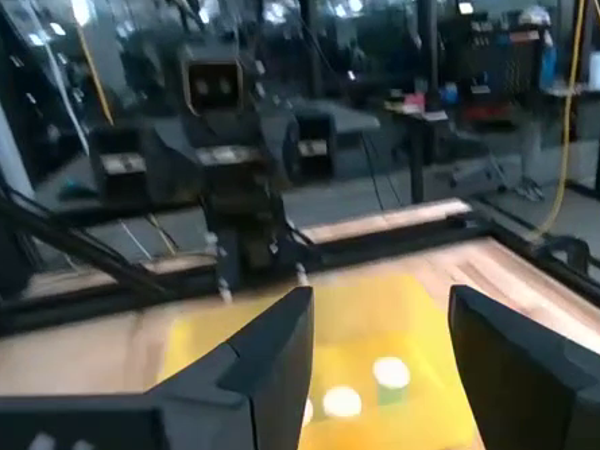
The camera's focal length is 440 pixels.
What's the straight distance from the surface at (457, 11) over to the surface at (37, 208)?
3500 mm.

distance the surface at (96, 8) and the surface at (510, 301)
3703 mm.

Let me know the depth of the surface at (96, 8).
3346 mm.

